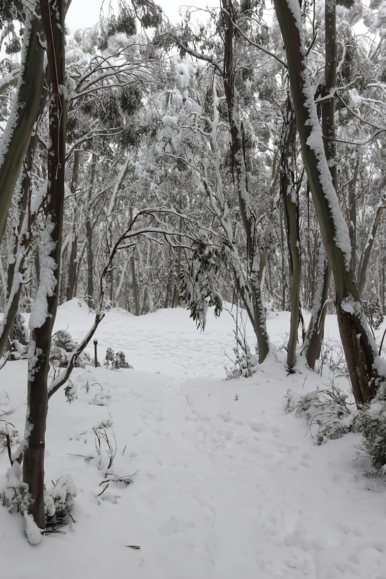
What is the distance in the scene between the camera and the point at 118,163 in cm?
1337

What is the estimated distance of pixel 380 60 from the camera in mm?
7525

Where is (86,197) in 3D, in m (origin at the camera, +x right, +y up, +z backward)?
(-4.14, 3.57, -14.96)

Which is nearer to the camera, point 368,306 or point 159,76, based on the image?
point 159,76

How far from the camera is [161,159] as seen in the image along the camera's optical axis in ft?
33.3

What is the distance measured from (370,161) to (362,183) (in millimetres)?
2832

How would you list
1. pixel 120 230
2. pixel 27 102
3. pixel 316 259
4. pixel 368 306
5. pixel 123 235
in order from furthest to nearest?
pixel 120 230
pixel 368 306
pixel 316 259
pixel 27 102
pixel 123 235

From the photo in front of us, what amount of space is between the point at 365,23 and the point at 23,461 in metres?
16.5

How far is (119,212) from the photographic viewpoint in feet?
44.0

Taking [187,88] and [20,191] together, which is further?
[187,88]

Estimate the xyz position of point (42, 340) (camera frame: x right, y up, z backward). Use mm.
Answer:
(-639, -215, -1648)

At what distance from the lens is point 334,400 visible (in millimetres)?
3538

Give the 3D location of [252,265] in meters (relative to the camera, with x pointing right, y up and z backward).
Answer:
(0.85, 0.35, -5.72)

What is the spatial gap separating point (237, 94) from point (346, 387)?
14.2ft

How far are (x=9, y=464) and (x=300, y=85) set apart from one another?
3581mm

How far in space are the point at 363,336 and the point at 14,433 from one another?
9.05 feet

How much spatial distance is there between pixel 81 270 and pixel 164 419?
72.6ft

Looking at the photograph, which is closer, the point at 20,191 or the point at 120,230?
the point at 20,191

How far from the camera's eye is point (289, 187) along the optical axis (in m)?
4.73

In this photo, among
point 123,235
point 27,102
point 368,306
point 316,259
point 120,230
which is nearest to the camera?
point 123,235

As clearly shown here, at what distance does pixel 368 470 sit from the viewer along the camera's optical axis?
273cm

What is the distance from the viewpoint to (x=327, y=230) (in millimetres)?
3206

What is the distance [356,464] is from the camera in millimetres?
2805
